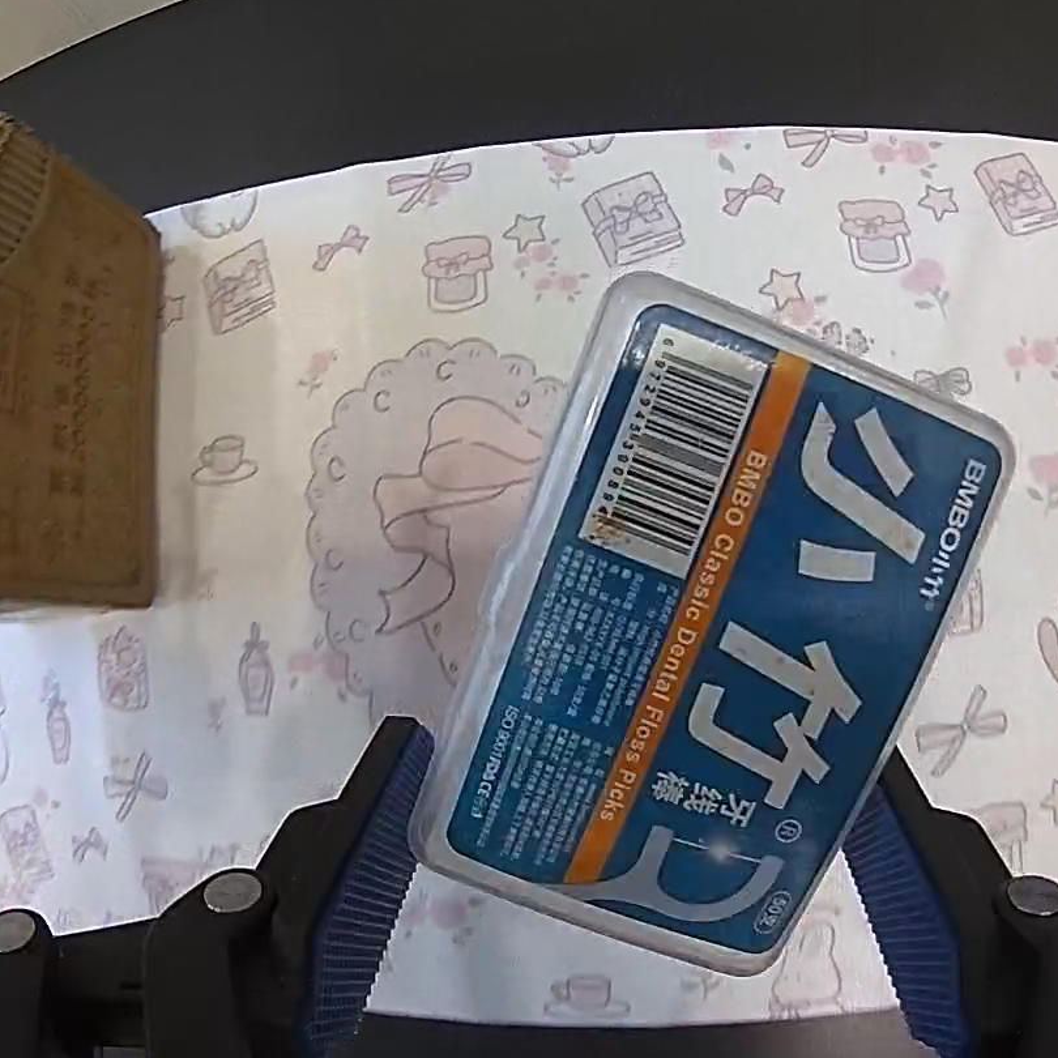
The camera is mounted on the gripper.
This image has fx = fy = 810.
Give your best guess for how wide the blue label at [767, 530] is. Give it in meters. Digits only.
0.048

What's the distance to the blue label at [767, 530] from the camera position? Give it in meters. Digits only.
0.094

